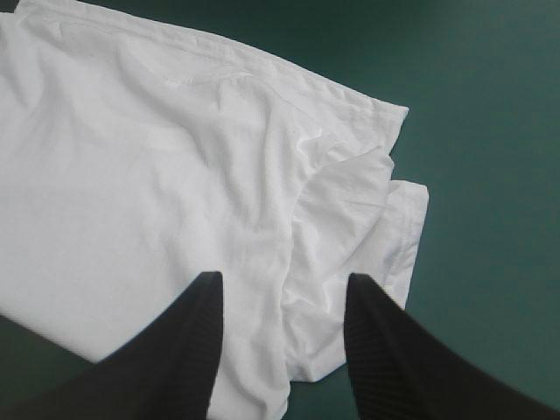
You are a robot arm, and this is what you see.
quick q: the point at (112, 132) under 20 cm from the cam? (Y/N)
N
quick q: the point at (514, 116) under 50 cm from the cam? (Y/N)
Y
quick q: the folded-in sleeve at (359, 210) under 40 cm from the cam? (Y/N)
Y
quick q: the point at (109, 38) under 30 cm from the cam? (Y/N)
N
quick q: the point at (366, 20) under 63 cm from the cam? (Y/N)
Y
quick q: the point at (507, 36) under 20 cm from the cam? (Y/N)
N
